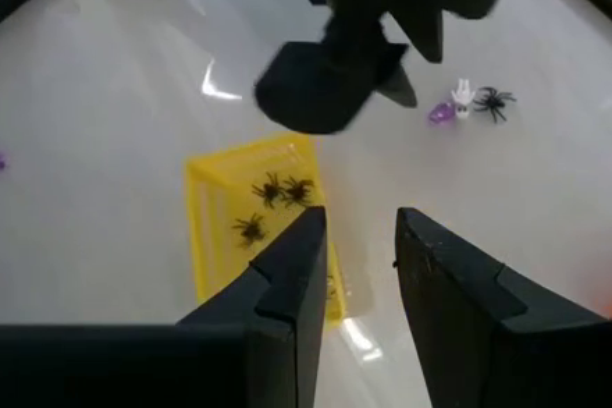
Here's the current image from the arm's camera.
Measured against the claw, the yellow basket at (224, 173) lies left.
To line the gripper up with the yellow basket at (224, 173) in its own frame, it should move 10.2 centimetres left and 9.9 centimetres down.
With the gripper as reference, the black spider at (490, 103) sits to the right.
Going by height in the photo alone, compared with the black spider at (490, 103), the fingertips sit lower.
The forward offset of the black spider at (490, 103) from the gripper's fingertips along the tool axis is 28.3 centimetres.
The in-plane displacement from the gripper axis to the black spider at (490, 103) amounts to 12.8 centimetres right and 3.8 centimetres down.
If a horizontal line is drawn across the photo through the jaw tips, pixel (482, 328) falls below it.
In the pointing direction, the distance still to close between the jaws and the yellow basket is 27.4 centimetres.
